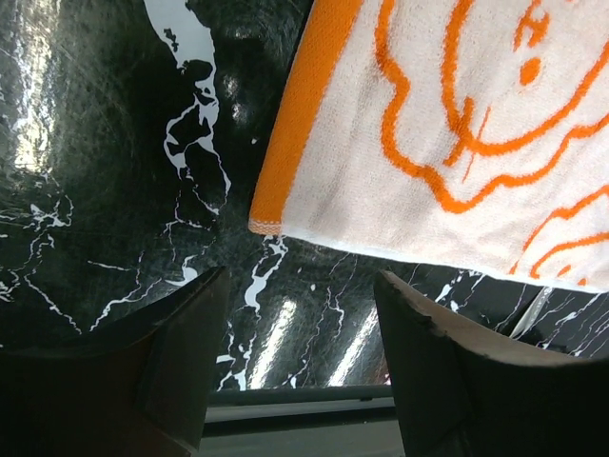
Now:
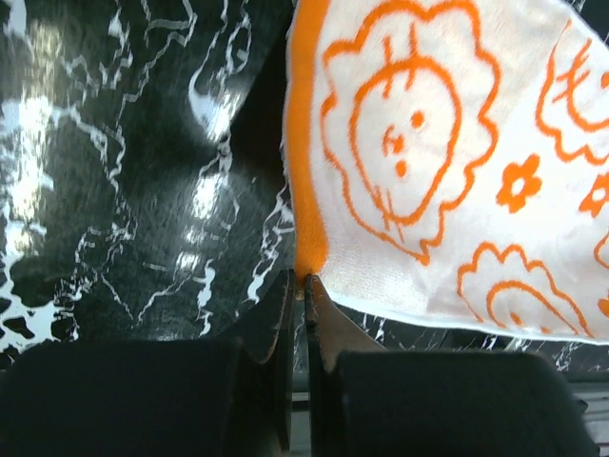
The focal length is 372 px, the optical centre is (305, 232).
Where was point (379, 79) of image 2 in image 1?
out of view
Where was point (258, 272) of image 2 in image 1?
[259, 272]
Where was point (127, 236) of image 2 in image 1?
[58, 223]
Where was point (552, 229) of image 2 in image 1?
out of view
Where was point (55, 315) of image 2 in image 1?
out of view
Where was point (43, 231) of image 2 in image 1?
out of view
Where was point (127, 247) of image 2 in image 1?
[59, 238]
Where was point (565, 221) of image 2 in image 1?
out of view
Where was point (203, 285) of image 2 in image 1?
hidden
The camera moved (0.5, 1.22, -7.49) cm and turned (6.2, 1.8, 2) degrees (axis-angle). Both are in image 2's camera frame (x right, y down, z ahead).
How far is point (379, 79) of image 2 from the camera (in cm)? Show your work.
Same point in image 1: out of view, so can't triangulate
Depth ≈ 21.9 cm
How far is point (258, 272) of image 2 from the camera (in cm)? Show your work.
Same point in image 1: (259, 272)
Lens distortion: small
Corrected for the turn = (259, 272) rotated by (-6.2, -1.8, -2) degrees = (248, 315)
Parallax in y = 315 − 272 = 43 px
Pixels from centre = 315 − 232 = 83 px
Depth = (focal length × move down − pixels from centre × move ahead) / parallax = (372 × 1.22 − 83 × (-7.49)) / 43 = (453.84 − (-621.67)) / 43 = 1075.51 / 43 = 25.0 cm
